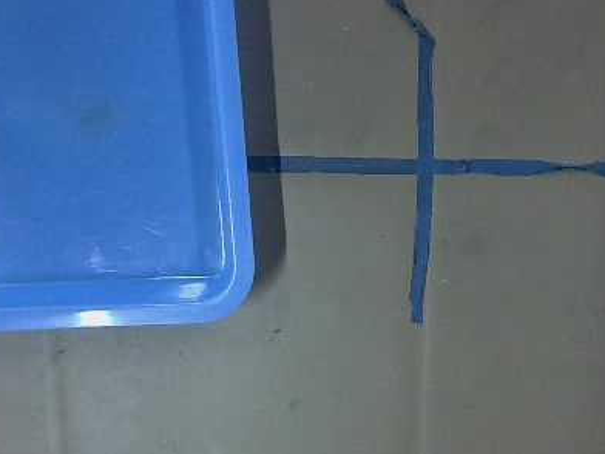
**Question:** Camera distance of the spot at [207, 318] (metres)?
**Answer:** about 0.448 m

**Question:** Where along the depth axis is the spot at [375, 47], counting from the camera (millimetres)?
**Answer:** about 441 mm

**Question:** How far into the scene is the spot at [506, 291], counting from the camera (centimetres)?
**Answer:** about 44.9 cm

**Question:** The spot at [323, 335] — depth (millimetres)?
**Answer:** about 470 mm

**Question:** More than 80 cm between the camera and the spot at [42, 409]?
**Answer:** nope

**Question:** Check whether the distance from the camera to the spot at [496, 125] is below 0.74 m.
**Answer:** yep

